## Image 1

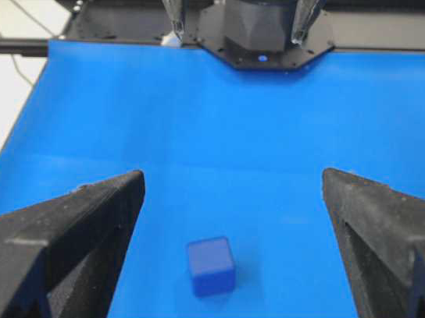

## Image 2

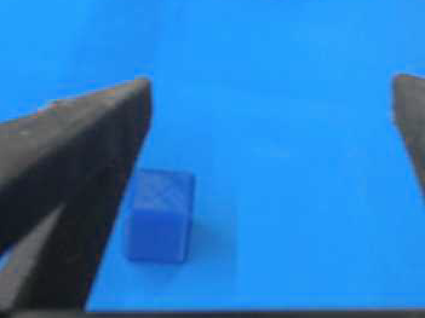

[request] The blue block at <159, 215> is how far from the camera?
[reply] Approx. 46.5 centimeters.
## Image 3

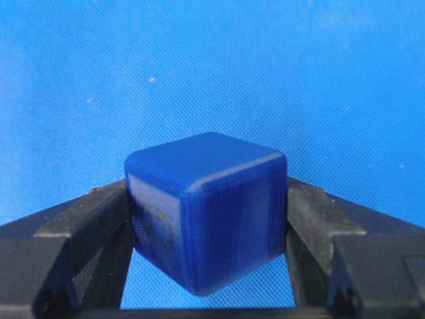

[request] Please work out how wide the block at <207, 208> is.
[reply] Approx. 4.9 centimeters.
